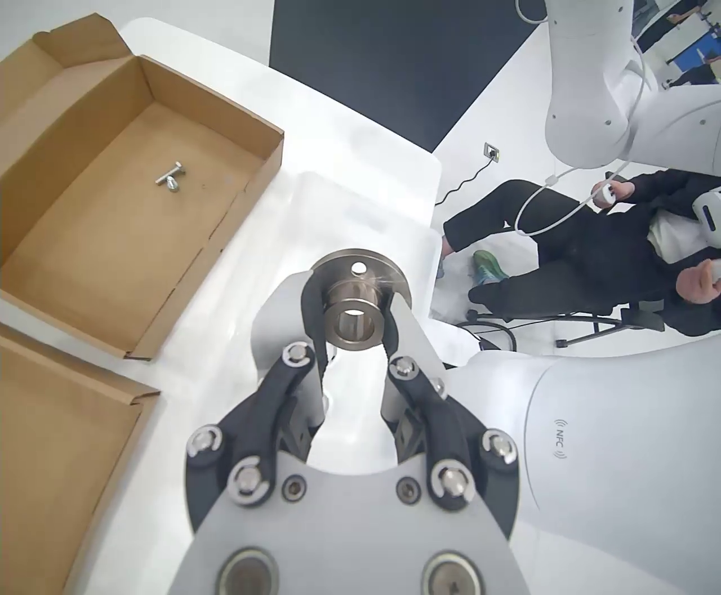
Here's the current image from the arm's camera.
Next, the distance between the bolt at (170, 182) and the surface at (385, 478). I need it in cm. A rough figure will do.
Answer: Approx. 41 centimeters
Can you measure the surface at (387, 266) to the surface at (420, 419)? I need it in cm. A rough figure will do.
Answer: Approx. 6 centimeters
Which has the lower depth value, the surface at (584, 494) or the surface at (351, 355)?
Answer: The surface at (584, 494)
